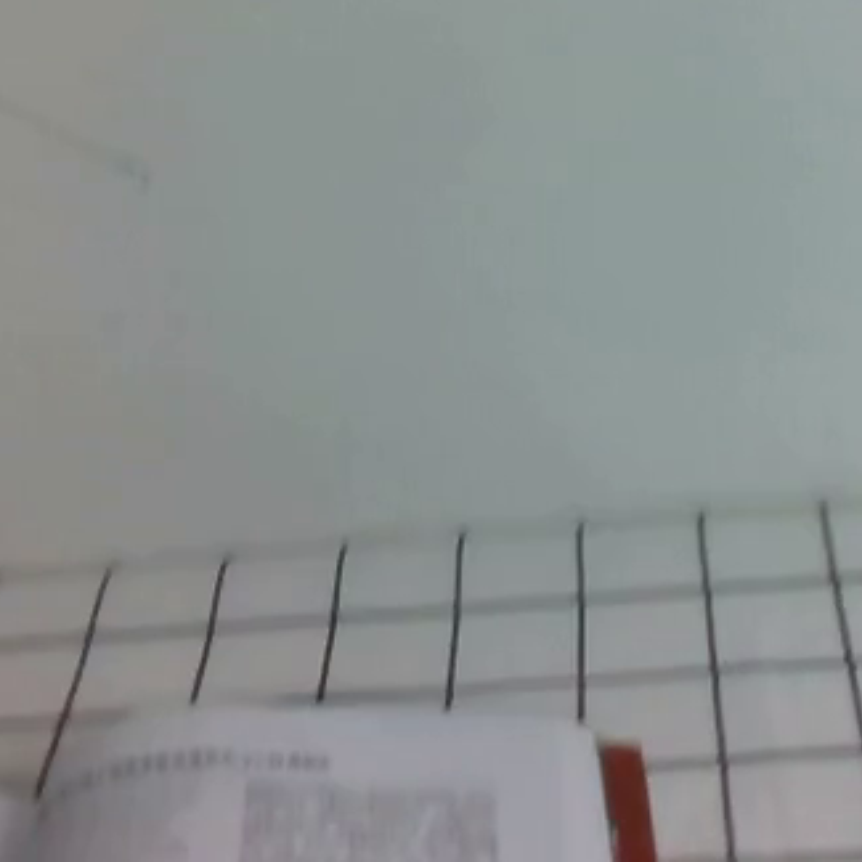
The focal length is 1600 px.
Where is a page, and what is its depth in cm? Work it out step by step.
Pixel: (308, 783)
Edge pixels: (51, 785), (600, 785)
Apparent size = 600 - 51 = 549 px
True size ≈ 19.4 cm
Distance from the camera = focal length × true size / apparent size = 1600 × 19.4 / 549 = 56.5 cm
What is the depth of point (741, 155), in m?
0.540
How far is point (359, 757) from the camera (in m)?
0.564
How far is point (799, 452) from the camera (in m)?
0.626
